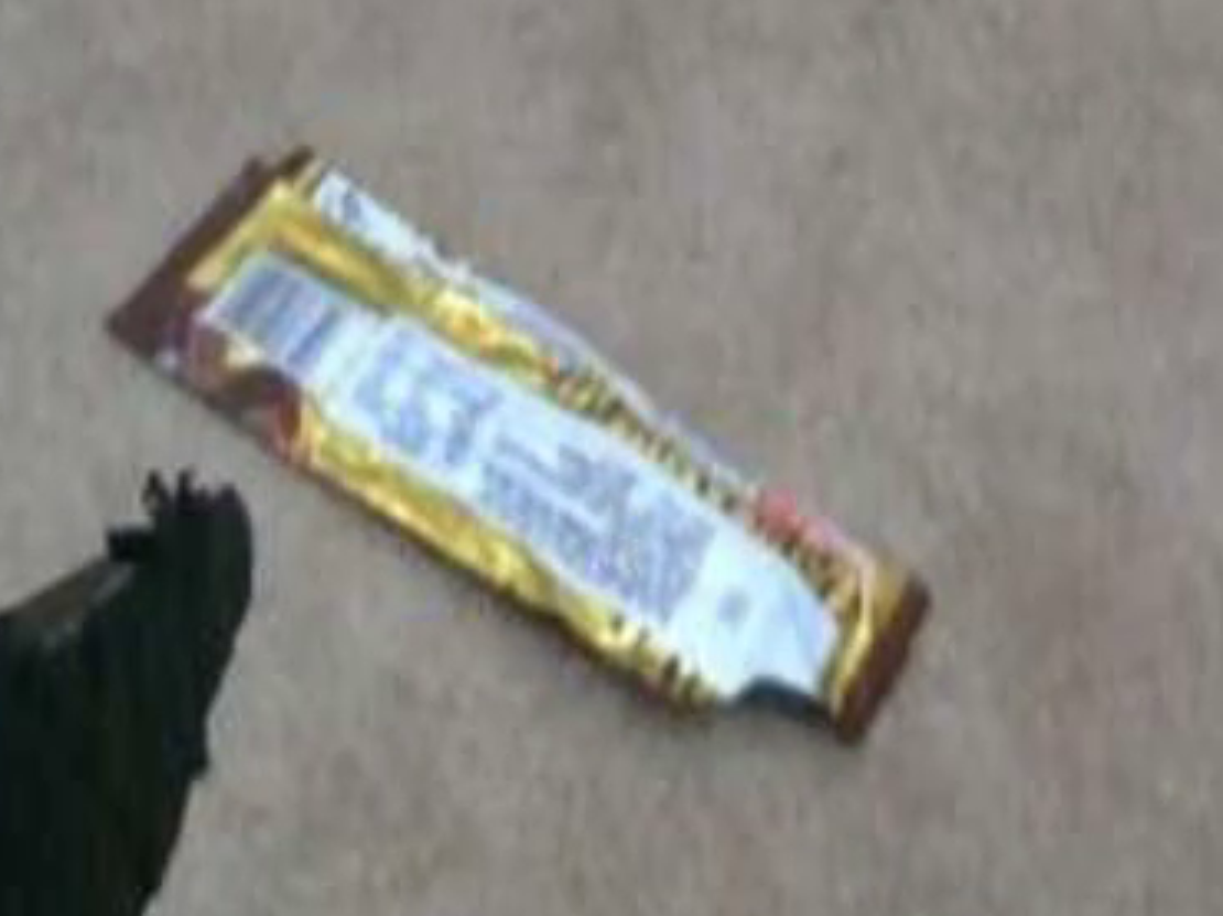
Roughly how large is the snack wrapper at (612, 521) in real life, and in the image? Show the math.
Real size ≈ 20.7 cm
Endpoints: (189, 231), (879, 703)
Size in pixels = √((879 − 189)² + (703 − 231)²) = 836 px
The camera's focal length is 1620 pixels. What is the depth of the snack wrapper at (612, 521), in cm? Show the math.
Depth = focal length × real size / size in pixels = 1620 × 20.7 / 836 = 40.1 cm
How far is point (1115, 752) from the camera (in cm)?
42.0
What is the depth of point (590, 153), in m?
0.498
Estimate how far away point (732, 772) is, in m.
0.386
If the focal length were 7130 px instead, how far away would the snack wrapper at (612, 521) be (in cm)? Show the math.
Depth = focal length × real size / size in pixels = 7130 × 20.7 / 836 = 176.5 cm
